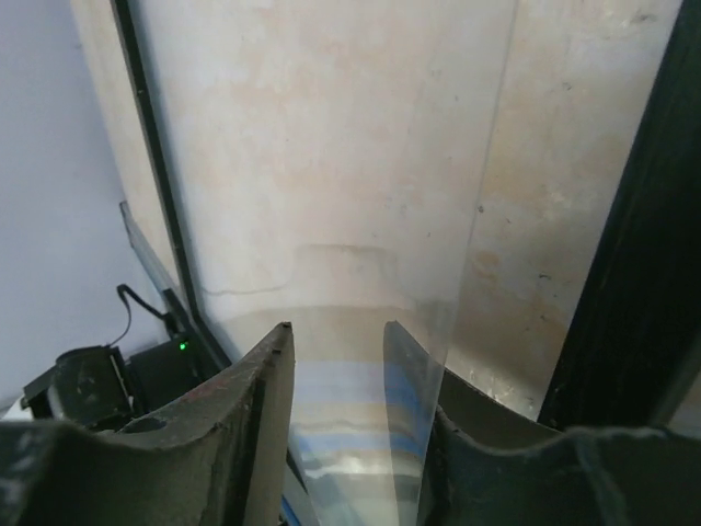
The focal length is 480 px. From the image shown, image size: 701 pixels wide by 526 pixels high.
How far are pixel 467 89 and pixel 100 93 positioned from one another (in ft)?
1.773

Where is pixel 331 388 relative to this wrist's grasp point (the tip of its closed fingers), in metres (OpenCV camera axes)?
(-0.006, 0.039, 0.078)

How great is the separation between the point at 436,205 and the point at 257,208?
0.129m

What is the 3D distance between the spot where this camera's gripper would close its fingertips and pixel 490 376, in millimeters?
47

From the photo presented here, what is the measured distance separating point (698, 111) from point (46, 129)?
67.9 cm

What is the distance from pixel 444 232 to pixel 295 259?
102 millimetres

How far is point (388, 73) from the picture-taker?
0.399ft

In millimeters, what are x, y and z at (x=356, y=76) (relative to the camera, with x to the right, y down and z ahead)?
(2, -52, 133)

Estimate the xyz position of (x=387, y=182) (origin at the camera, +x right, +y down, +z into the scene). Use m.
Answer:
(0.011, -0.023, 0.138)

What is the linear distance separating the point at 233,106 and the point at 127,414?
0.334 meters

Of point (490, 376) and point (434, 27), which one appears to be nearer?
point (434, 27)

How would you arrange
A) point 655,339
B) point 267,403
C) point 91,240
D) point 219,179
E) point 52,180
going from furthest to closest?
point 91,240 > point 52,180 > point 219,179 > point 267,403 > point 655,339

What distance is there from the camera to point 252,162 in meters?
0.218

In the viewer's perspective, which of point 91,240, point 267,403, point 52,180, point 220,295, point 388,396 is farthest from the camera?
point 91,240

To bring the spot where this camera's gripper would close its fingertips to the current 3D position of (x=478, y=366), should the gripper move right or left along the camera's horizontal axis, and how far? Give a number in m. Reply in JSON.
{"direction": "right", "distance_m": 0.038}

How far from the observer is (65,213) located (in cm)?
63.9

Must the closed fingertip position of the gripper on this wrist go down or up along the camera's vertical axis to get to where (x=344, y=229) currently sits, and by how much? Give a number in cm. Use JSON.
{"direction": "up", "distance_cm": 3.3}

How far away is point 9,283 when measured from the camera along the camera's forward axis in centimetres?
64.3

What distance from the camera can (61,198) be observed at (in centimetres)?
62.7

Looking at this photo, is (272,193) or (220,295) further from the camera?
(220,295)

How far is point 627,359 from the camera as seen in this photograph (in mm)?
83

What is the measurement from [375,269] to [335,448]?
13.5 cm

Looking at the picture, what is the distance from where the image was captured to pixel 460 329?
0.131m

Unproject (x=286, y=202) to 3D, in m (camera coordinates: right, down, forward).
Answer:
(-0.027, -0.026, 0.201)

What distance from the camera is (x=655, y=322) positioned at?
0.076 metres

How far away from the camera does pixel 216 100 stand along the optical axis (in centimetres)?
23.1

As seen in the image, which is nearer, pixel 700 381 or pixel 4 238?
pixel 700 381
